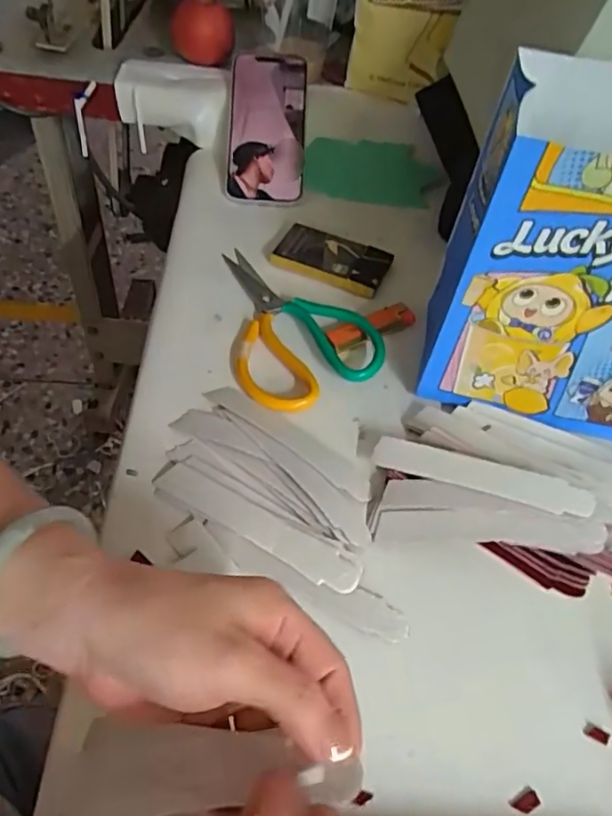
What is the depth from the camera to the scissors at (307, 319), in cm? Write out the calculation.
Edges: (223, 255), (376, 373)
Actual span parallel to the image plane ≈ 16.0 cm
Apparent span = √((376 - 223)² + (373 - 255)²) = 193 px
Focal length ≈ 600 px
Distance from the camera = focal length × actual span / apparent span = 600 × 16.0 / 193 = 49.7 cm
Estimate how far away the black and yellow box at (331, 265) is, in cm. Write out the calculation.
Edges: (279, 240), (384, 279)
Actual span parallel to the image plane ≈ 10.1 cm
Apparent span = √((384 - 279)² + (279 - 240)²) = 112 px
Distance from the camera = focal length × actual span / apparent span = 600 × 10.1 / 112 = 54.1 cm
